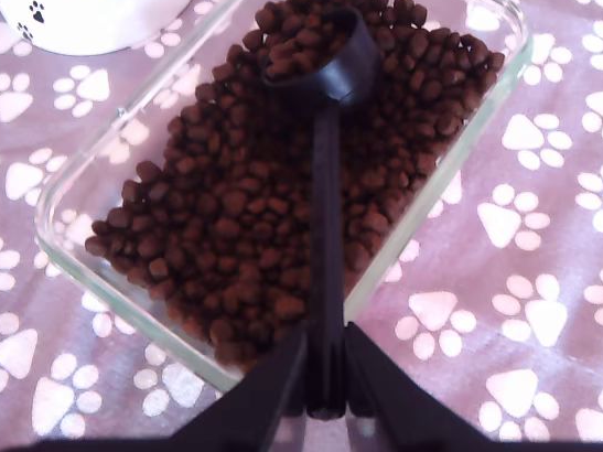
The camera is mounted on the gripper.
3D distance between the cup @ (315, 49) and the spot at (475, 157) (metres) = 0.097
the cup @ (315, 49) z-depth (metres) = 0.201
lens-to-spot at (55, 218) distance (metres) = 0.180
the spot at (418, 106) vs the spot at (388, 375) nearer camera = spot at (388, 375)
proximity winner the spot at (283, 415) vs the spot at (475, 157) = spot at (283, 415)
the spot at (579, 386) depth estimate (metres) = 0.201
